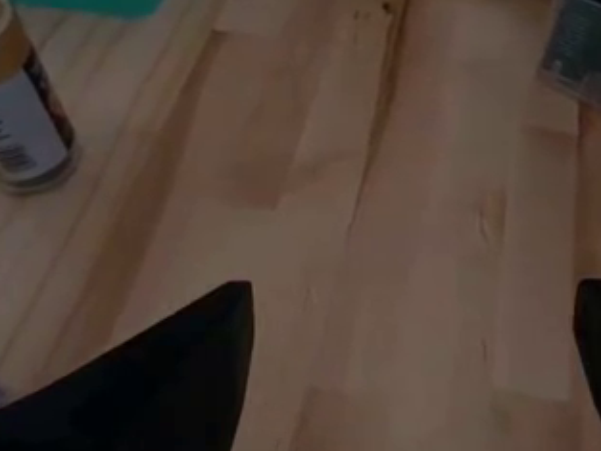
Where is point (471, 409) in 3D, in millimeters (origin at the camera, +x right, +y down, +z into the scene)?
(88, 95, 314)

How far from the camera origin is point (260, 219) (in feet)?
1.262

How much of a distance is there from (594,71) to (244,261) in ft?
0.887

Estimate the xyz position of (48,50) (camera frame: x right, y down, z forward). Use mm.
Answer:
(-186, -130, 477)

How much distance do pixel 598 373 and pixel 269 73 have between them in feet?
1.277

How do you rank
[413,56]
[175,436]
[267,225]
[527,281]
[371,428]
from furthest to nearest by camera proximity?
[413,56]
[267,225]
[527,281]
[371,428]
[175,436]

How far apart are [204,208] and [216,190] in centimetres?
1.4

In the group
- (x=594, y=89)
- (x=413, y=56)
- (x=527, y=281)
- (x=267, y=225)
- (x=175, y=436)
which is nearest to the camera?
(x=175, y=436)

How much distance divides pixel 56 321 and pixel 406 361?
0.191 m

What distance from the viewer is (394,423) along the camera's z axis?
313 millimetres

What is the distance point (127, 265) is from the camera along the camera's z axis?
0.372 m

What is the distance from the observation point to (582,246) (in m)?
0.362

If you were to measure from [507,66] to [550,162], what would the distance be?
3.68 inches

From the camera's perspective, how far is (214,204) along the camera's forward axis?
393mm

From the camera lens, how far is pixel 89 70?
0.463 metres

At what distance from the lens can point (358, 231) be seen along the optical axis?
0.377 metres

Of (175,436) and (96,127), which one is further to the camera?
(96,127)

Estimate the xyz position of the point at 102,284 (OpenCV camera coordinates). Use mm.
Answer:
(-111, 34, 366)

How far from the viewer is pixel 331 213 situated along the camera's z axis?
0.384m

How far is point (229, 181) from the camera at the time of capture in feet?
1.318

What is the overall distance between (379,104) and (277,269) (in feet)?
0.480

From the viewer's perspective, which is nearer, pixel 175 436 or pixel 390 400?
pixel 175 436

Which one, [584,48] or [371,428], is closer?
[371,428]
